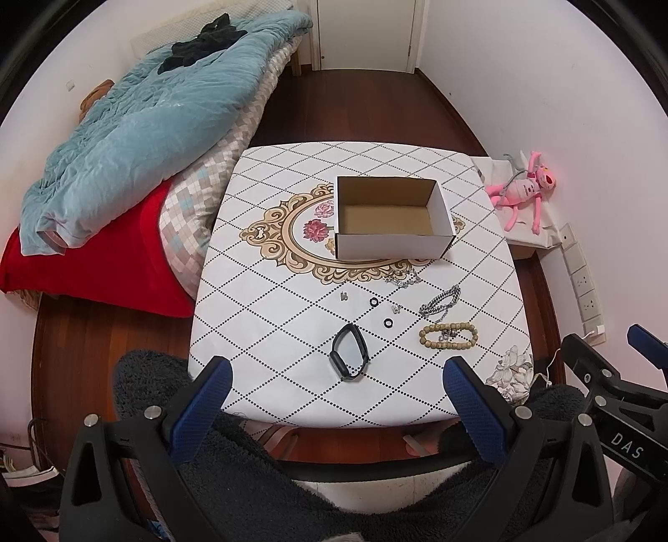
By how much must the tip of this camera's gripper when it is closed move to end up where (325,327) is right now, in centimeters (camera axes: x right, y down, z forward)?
(-1.5, 2.9, 23.1)

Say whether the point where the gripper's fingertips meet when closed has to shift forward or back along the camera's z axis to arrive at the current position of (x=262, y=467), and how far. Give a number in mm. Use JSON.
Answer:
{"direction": "forward", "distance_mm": 106}

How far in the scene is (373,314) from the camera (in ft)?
1.209

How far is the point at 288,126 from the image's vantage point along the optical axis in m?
1.276

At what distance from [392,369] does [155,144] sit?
0.595m

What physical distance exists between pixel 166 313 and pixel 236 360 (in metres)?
0.401

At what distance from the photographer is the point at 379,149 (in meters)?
0.521

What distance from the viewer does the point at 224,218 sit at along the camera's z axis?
44.6cm

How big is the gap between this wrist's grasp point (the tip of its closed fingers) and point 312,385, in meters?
0.226

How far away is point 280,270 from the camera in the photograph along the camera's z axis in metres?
0.399

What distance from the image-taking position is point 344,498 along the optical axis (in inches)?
10.62

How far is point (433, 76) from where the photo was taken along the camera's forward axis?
1423 mm

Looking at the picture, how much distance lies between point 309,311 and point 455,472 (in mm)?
346

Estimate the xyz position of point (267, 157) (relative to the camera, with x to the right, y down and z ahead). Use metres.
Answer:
(-0.155, -0.284, 0.516)

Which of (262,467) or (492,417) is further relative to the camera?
(262,467)

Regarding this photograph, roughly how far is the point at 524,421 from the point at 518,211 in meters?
1.038

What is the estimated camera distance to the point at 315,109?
136.2cm

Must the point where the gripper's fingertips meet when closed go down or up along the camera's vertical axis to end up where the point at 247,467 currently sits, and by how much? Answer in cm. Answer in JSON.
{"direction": "down", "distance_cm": 17.8}

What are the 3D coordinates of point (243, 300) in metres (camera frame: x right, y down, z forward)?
(-0.144, 0.027, 0.379)

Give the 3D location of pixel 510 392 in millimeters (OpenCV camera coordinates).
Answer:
(276, 174, 310)

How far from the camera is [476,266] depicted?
0.400 m

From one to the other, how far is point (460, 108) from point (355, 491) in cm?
186.1

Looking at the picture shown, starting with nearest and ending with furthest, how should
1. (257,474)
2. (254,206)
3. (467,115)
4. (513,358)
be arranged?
(257,474), (513,358), (254,206), (467,115)

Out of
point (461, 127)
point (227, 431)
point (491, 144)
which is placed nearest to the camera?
point (227, 431)

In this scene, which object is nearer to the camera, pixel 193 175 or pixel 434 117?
pixel 193 175

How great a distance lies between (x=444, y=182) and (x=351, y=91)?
1.544 m
